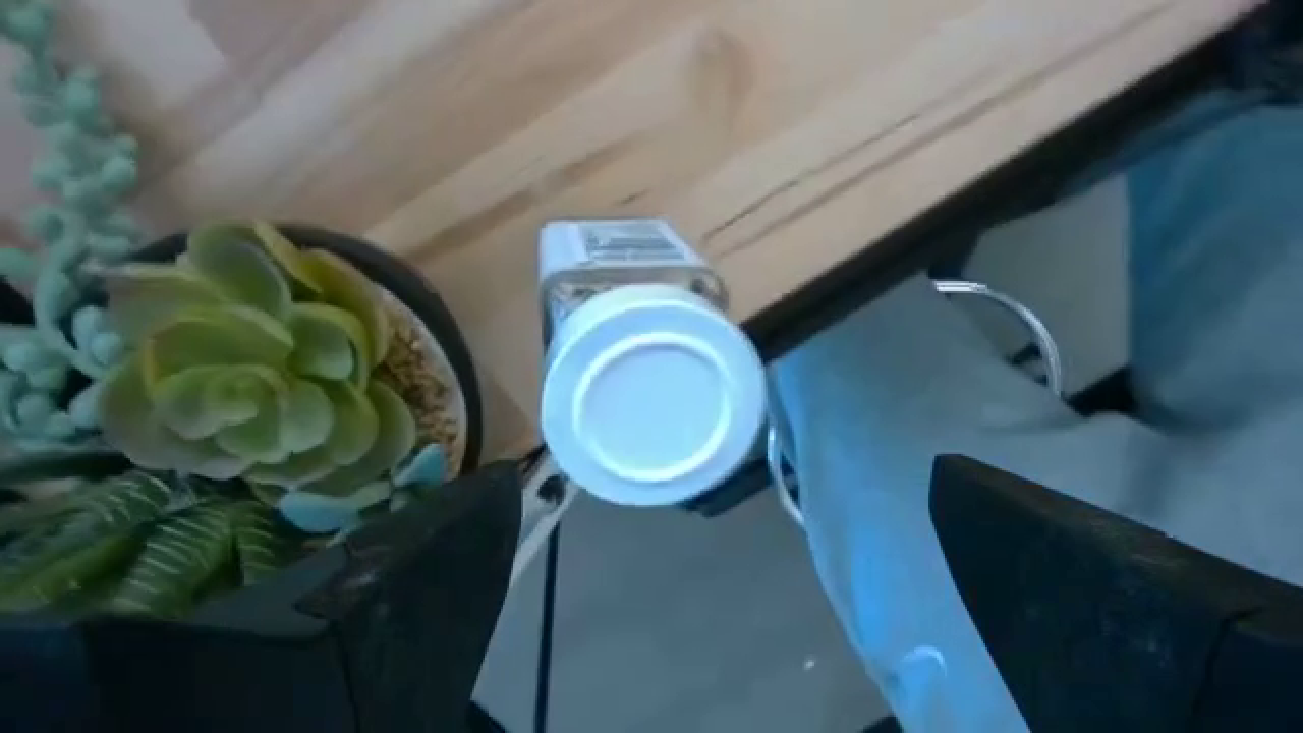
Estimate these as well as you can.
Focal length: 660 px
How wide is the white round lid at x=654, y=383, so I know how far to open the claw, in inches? 1.7 inches
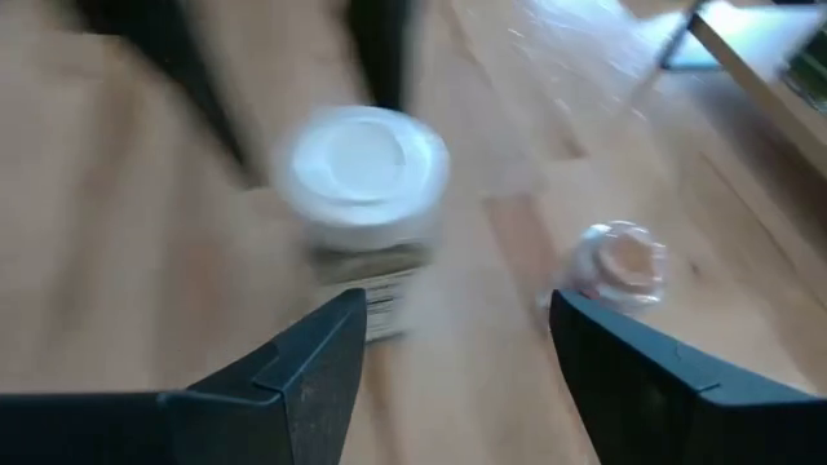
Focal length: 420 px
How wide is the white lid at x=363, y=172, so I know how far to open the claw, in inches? 1.7 inches
